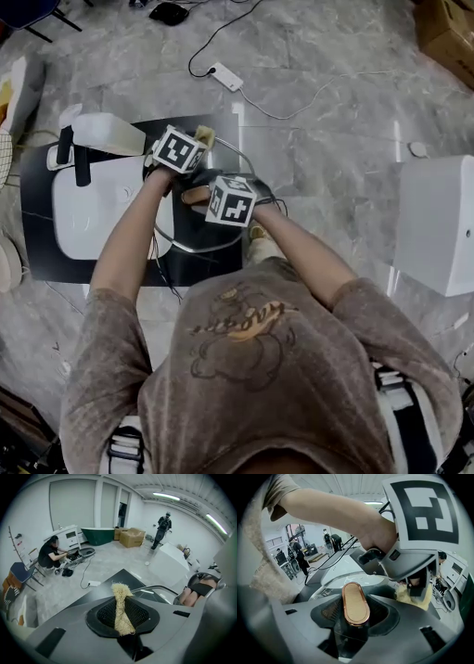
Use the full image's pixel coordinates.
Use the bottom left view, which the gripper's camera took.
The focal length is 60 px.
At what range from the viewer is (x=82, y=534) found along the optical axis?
1.722m

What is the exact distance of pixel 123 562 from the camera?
1429 millimetres

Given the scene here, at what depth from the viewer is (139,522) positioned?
10.925 feet

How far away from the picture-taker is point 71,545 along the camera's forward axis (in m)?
1.314

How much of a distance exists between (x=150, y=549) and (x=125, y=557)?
56.84 inches

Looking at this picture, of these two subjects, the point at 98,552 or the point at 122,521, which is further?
the point at 122,521

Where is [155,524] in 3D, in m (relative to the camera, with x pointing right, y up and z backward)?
(2.333, 2.988, -2.817)

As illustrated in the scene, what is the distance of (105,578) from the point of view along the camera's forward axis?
1039 mm

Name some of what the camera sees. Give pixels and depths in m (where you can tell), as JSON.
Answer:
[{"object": "pale yellow loofah scrubber", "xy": [120, 600]}, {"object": "lid", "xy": [162, 593], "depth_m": 0.943}]

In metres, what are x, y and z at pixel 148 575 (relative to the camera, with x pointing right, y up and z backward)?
(0.665, -0.157, -1.243)

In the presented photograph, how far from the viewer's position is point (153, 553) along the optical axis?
6.704ft

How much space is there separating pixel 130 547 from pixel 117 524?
159.9 centimetres

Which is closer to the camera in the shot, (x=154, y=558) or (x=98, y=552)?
(x=154, y=558)

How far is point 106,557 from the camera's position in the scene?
1.495 metres

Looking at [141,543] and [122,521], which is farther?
[122,521]

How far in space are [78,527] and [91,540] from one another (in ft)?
2.752

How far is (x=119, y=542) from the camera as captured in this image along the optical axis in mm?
2289

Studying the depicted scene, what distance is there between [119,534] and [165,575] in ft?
7.340
